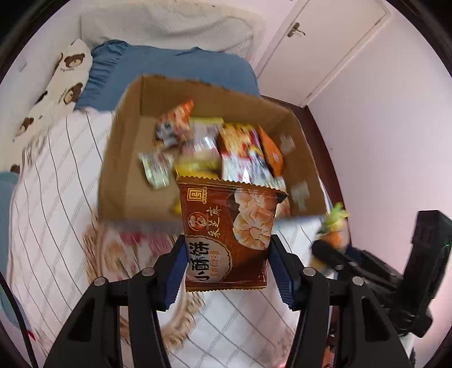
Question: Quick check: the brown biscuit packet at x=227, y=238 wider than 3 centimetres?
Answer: Yes

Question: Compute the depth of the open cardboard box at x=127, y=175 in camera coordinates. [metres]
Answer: It's 0.263 metres away.

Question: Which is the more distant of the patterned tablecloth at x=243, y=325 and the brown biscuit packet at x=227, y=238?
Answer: The patterned tablecloth is the farther one.

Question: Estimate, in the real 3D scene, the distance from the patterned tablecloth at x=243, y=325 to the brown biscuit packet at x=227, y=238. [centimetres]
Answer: I get 27.4 centimetres.

